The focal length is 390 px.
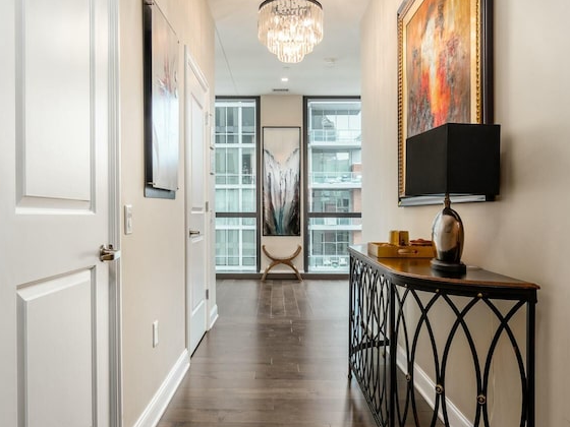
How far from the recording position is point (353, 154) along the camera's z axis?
621 cm

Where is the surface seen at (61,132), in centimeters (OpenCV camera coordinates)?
(-66, -24, 114)

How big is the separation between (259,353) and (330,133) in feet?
13.6

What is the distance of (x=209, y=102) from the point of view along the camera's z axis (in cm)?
364

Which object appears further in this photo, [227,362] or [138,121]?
[227,362]

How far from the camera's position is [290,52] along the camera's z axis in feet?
9.89

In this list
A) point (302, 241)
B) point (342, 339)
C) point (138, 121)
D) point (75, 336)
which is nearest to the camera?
point (75, 336)

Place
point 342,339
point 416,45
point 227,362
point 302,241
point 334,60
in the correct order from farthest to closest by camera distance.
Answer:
point 302,241
point 334,60
point 342,339
point 227,362
point 416,45

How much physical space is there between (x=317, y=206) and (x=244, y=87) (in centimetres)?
212

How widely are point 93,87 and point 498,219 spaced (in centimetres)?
155

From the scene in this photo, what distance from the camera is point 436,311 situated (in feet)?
6.84

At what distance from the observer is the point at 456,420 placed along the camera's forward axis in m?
1.80

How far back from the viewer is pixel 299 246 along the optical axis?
19.9ft

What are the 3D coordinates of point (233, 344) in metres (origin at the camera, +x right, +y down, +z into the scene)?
(-0.41, 1.04, 3.11)

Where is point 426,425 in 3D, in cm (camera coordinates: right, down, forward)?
(71, 106, 194)

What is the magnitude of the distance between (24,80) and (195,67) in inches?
85.8

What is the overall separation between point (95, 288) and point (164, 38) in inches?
56.3

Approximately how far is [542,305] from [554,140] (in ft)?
1.70

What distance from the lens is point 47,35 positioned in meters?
1.07

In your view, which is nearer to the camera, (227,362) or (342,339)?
(227,362)

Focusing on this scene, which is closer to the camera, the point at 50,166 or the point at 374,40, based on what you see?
the point at 50,166

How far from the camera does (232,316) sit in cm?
391

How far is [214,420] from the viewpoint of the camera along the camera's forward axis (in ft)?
6.52
